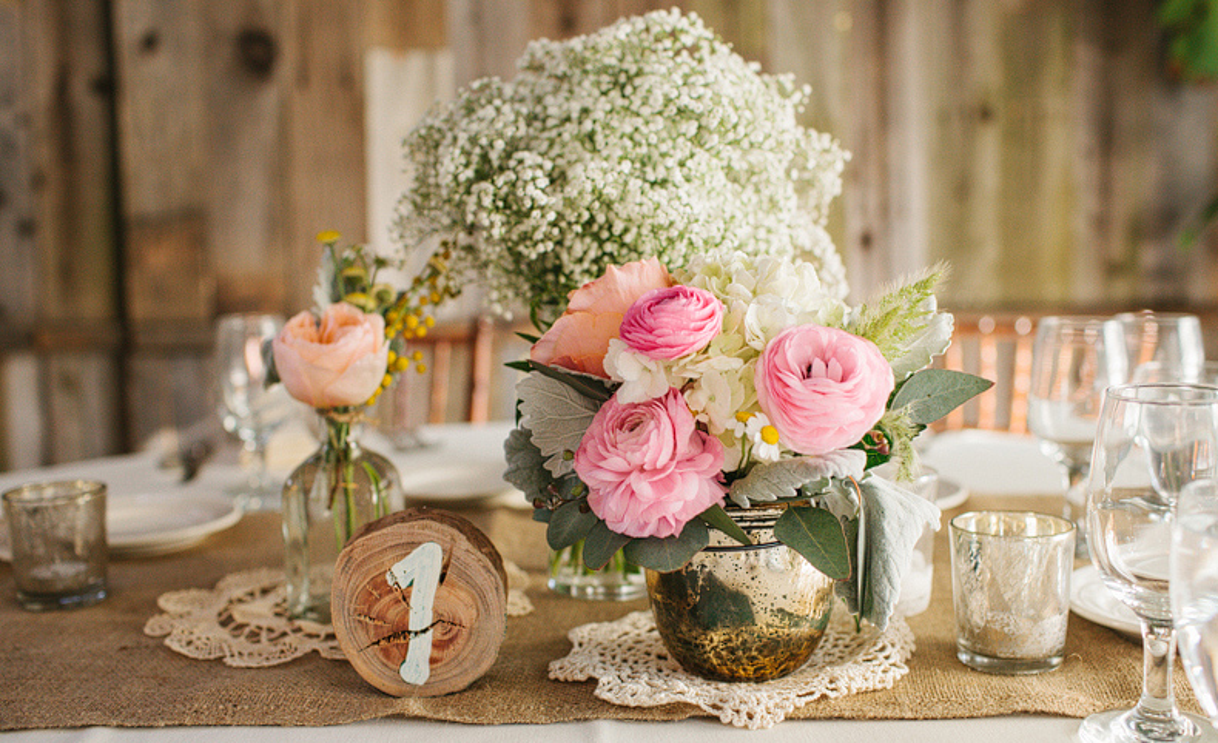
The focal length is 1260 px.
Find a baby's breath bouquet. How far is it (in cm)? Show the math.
Position in the image: (619, 165)
Edges: (406, 193), (834, 144)
Apparent size = sqrt((834 - 406)^2 + (193 - 144)^2) = 431 px
Real size: about 24.8 cm
Distance = focal length * real size / apparent size = 1260 * 24.8 / 431 = 72.5 cm
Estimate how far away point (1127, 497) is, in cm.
54.1
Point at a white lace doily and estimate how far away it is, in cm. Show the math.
Position in the image: (261, 621)
Edges: (144, 628), (529, 603)
Apparent size = sqrt((529 - 144)^2 + (628 - 603)^2) = 386 px
Real size: about 20.7 cm
Distance = focal length * real size / apparent size = 1260 * 20.7 / 386 = 67.6 cm
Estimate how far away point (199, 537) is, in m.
0.819
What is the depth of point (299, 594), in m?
0.687
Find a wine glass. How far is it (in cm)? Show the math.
Position in the image: (1072, 396)
Edges: (1078, 316), (1078, 554)
Apparent size = 554 - 316 = 238 px
Real size: about 14.5 cm
Distance = focal length * real size / apparent size = 1260 * 14.5 / 238 = 76.8 cm
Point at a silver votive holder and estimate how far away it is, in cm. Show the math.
Position in the image: (1012, 589)
Edges: (1010, 512), (1012, 672)
Apparent size = sqrt((1012 - 1010)^2 + (672 - 512)^2) = 160 px
Real size: about 7.6 cm
Distance = focal length * real size / apparent size = 1260 * 7.6 / 160 = 59.9 cm
